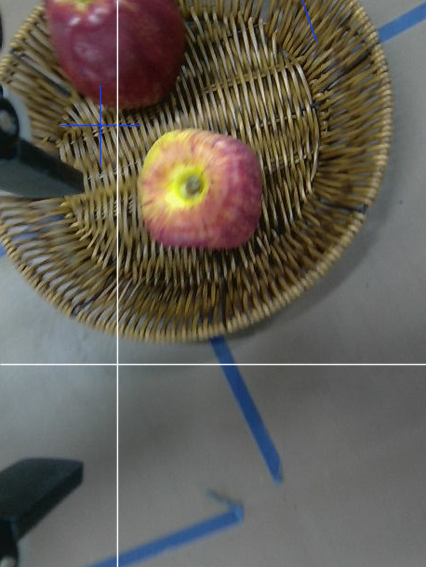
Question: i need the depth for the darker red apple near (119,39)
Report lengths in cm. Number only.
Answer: 20.9

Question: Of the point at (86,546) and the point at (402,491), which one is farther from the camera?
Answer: point at (86,546)

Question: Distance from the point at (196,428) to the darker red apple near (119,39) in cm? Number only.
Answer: 21.6

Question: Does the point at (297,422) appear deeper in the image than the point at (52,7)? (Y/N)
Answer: Y.

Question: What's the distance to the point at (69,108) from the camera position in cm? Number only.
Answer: 27.0

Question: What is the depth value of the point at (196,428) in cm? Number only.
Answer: 26.2

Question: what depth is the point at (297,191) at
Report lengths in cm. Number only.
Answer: 24.4

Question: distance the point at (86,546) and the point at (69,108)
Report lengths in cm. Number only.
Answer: 27.8

